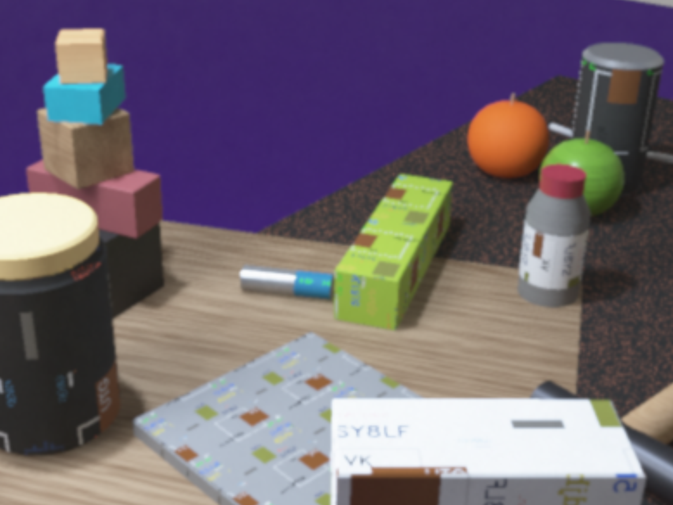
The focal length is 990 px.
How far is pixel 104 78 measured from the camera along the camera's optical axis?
2.030ft

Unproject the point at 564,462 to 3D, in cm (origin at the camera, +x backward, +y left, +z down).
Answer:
(-27.9, -6.4, 5.9)

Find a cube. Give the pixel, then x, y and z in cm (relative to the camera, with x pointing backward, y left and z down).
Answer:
(82, 56), at (-61.0, 15.8, -12.2)

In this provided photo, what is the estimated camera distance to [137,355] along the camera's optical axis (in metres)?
0.636

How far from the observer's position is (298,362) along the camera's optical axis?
61.4 centimetres

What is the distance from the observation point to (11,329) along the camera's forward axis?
0.501 metres

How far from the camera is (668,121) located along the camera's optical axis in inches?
41.02

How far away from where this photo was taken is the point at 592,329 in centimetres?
67.7

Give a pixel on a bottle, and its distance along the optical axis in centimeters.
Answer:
(554, 237), 67.5 centimeters

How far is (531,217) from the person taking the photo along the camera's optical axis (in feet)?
2.237

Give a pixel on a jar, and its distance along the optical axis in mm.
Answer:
(35, 322), 501 mm

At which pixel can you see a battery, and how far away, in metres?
[288, 282], 0.696 metres

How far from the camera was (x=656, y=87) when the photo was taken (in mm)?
828

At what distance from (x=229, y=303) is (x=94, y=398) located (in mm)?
169

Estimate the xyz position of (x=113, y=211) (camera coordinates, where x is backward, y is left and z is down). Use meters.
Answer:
(-0.649, 0.147, -0.027)
